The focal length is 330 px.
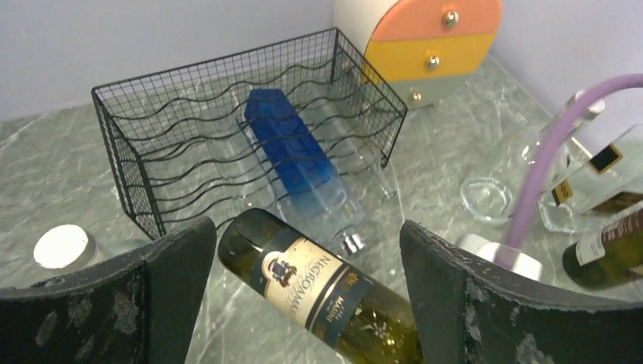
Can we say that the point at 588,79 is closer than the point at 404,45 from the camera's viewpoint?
No

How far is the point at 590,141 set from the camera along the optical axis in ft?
2.210

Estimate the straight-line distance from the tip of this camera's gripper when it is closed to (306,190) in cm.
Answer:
31.1

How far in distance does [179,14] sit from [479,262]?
1.991 feet

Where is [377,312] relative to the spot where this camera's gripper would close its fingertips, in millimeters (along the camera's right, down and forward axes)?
(56, 93, 133)

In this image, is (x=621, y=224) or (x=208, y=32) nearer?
(x=621, y=224)

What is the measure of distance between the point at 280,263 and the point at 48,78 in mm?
534

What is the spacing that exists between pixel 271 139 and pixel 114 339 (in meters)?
0.449

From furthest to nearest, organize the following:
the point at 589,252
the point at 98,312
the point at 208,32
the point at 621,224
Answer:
the point at 208,32, the point at 589,252, the point at 621,224, the point at 98,312

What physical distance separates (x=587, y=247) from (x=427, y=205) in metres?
0.225

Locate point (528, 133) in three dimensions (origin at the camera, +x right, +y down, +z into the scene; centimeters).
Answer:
(27.7, -6.8, 43.1)

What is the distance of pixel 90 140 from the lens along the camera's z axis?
0.550 metres

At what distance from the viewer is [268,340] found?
41.3 centimetres

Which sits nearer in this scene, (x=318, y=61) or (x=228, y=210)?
(x=228, y=210)

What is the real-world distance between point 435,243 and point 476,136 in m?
0.597

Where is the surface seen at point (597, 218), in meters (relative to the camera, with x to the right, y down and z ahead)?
(0.413, 0.052, 0.483)

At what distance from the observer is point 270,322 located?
42.4 centimetres

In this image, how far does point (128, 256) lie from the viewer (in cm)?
9.4

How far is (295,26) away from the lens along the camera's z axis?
641 millimetres

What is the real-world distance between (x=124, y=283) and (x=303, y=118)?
0.551m

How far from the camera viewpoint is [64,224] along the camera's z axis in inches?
18.49

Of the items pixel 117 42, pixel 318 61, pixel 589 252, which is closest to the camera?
pixel 589 252

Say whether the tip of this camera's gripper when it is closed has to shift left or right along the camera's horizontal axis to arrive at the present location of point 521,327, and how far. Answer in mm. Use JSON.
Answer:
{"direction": "right", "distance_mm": 45}

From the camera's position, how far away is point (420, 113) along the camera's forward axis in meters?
0.653

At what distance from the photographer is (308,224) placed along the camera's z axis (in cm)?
48.6

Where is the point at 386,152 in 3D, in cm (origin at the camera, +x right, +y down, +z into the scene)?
(11.8, -5.8, 58.9)

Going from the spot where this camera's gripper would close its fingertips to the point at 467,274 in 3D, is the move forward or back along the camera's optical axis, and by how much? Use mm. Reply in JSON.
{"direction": "back", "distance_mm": 64}
